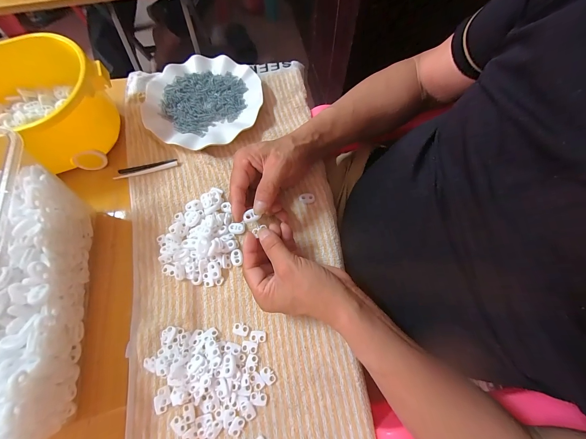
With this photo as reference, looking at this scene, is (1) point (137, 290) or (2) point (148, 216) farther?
(2) point (148, 216)

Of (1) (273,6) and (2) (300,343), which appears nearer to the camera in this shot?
(2) (300,343)

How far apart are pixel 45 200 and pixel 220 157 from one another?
0.21 m

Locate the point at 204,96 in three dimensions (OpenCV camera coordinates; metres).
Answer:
(-0.146, -0.203, 0.421)

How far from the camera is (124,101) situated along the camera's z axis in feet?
1.43

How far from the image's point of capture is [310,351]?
29.8 cm

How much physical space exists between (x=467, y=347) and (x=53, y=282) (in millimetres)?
422

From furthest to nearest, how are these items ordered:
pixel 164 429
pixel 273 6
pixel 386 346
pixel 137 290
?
pixel 273 6, pixel 137 290, pixel 164 429, pixel 386 346

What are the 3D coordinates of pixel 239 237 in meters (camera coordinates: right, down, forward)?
(-0.072, 0.024, 0.346)

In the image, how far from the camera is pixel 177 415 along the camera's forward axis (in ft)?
0.91

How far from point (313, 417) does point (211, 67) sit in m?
0.53

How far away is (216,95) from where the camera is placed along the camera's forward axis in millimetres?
421

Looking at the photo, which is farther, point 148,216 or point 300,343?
point 148,216

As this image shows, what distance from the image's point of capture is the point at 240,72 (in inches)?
16.89

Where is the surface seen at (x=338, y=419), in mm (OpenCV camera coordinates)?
(49, 216, 275)

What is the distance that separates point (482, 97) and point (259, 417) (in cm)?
38.5

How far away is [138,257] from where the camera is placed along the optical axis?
34.0 centimetres

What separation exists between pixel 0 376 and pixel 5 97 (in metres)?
0.40

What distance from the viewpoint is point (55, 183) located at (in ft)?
0.93

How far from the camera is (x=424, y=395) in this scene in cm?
23.4

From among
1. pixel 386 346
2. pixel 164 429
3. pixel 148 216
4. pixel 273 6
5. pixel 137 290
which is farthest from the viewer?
pixel 273 6

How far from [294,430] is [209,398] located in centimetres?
9.8

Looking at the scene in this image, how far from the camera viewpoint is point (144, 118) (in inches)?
15.43
